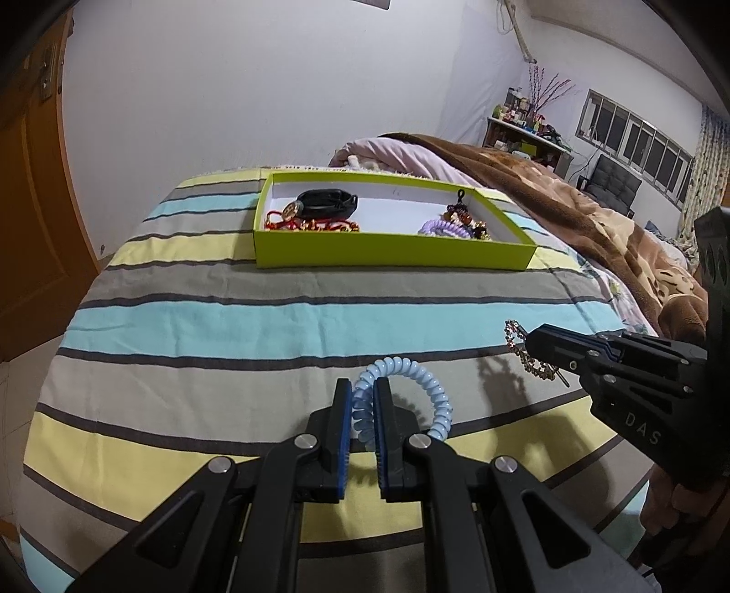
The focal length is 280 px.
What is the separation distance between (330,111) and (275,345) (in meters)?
1.382

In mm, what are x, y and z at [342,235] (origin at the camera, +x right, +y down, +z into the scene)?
(-14, -59, 205)

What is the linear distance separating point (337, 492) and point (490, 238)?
1.092ft

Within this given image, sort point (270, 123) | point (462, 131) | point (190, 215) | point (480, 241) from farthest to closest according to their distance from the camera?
point (462, 131) → point (270, 123) → point (190, 215) → point (480, 241)

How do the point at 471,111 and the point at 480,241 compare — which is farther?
the point at 471,111

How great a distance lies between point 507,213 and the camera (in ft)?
1.268

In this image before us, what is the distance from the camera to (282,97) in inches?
36.39

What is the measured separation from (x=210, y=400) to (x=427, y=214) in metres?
0.308

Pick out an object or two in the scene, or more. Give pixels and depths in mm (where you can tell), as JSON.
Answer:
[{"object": "lime green tray", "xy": [393, 260], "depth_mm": 231}, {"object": "black band", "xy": [326, 203]}, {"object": "purple coil bracelet", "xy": [445, 228]}, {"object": "light blue coil bracelet", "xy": [434, 392]}, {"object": "brown blanket", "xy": [570, 215], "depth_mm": 575}, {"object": "striped bedspread", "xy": [274, 319], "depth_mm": 179}]

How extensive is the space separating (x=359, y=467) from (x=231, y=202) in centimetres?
31.2

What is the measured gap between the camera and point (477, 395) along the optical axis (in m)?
0.158

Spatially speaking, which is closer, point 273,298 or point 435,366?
point 435,366

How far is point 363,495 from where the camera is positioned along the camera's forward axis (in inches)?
4.41

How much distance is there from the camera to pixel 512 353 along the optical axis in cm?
18.7

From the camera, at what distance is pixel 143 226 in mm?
245

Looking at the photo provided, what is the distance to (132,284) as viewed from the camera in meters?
0.178

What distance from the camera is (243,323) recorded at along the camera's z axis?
17.3 cm

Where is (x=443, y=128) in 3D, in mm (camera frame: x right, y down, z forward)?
(585, -1306, 1607)
